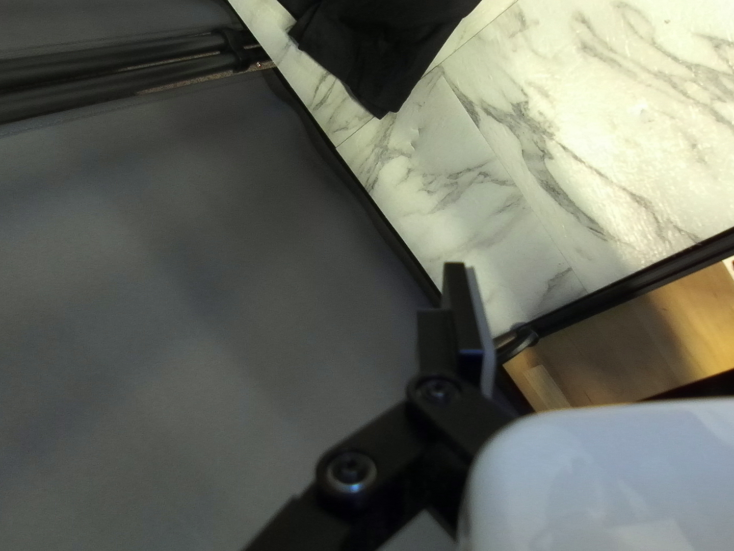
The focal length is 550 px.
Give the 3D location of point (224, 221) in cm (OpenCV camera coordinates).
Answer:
(-13.3, -5.0, 53.3)

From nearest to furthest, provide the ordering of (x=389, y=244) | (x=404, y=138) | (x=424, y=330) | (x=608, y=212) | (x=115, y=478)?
(x=424, y=330) → (x=115, y=478) → (x=608, y=212) → (x=404, y=138) → (x=389, y=244)

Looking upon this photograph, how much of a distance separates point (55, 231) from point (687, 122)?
556 millimetres

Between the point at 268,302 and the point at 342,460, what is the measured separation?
0.434 meters

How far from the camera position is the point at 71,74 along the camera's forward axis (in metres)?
0.491

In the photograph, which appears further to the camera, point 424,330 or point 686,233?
point 686,233

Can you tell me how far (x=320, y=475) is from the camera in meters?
0.098

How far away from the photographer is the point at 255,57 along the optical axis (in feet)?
2.177

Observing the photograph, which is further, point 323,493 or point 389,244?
point 389,244

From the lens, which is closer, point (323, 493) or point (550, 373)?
point (323, 493)

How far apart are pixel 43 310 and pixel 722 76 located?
0.591m

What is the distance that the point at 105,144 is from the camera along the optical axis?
488mm

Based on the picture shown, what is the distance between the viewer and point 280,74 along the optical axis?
665 millimetres

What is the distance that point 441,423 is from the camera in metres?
0.098

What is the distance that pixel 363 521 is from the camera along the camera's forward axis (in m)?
0.092

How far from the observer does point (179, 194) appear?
0.515 m

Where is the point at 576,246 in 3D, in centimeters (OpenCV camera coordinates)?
(23.5, -3.2, 61.6)

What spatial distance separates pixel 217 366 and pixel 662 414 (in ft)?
1.351

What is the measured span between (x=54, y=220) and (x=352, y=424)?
295 mm

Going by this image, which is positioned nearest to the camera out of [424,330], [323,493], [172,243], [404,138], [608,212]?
[323,493]

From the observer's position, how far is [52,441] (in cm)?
35.2

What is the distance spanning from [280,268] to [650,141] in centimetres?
38.8

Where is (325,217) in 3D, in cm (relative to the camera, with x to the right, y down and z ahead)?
(-4.6, -6.5, 63.6)
